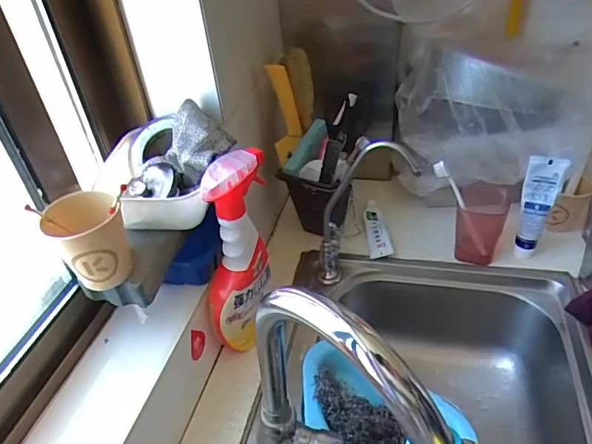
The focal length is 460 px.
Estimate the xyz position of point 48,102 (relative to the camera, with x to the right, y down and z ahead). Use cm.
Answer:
(-30.4, -14.7, 56.9)

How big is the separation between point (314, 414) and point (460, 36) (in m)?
0.72

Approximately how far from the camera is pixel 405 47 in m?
0.83

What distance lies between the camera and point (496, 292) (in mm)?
701

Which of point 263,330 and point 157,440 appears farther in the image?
point 157,440

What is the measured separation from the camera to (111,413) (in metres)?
0.58

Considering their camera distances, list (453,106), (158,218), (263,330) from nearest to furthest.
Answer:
(263,330) → (158,218) → (453,106)

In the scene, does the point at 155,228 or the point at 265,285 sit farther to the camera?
the point at 265,285

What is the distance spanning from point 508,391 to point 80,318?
2.091 feet

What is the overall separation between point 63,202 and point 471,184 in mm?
631

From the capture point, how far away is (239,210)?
0.52 meters

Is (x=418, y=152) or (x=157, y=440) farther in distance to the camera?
(x=418, y=152)

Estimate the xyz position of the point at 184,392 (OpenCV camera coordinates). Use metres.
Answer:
(-0.141, 0.215, 0.584)

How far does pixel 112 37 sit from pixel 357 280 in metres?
0.48

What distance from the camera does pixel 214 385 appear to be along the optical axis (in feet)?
2.00

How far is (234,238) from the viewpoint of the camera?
20.85 inches

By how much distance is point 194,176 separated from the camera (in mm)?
542

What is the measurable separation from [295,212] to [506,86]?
1.264 feet

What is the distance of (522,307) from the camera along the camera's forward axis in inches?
27.12

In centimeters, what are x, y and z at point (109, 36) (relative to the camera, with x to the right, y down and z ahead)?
(-22.5, -22.3, 55.6)

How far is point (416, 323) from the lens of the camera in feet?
2.44

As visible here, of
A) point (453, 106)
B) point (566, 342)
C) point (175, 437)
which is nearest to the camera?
point (175, 437)

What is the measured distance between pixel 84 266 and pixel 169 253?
120 millimetres
